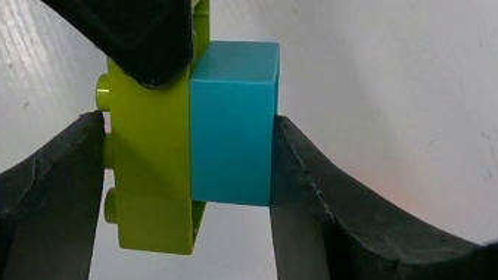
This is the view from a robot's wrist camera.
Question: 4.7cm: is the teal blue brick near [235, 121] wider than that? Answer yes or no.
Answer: no

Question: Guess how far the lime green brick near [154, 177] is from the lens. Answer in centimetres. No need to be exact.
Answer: 14cm

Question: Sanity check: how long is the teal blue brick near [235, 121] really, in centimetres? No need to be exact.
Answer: 4cm

